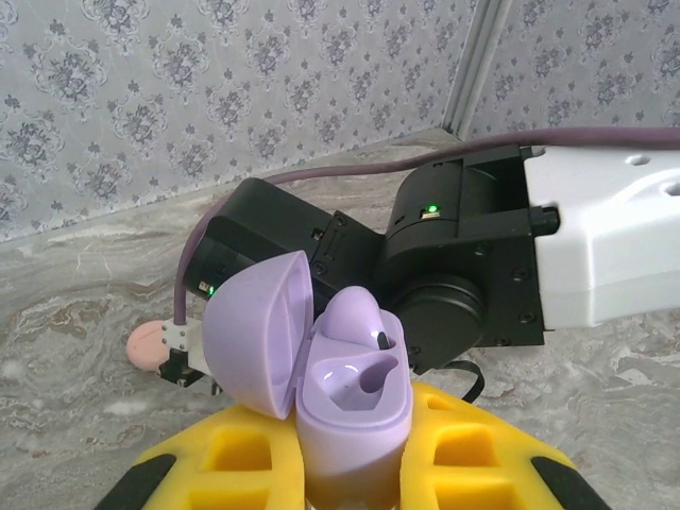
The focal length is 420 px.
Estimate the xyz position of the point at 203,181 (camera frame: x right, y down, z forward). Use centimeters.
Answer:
(-20.7, -10.9, 60.7)

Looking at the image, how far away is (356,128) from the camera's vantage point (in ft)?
2.401

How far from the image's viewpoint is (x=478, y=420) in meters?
0.070

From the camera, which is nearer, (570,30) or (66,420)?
(66,420)

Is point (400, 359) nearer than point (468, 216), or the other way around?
point (400, 359)

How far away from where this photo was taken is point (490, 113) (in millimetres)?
818

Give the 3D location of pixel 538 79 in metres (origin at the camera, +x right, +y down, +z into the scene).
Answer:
(0.336, -0.308, 0.721)

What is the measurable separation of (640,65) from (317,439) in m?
0.751

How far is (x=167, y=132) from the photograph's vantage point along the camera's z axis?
1.742 feet

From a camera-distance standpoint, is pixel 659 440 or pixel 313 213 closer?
pixel 313 213

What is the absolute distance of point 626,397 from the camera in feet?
1.383

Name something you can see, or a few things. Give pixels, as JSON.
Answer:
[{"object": "open lilac charging case", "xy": [356, 409]}]

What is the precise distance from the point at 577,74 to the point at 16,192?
80.6 cm

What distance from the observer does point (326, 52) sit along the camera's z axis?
604mm

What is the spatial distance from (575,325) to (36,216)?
57.2 cm

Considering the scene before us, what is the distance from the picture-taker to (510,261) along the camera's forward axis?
147 mm

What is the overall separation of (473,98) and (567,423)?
2.115 ft

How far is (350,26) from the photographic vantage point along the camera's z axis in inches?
23.63
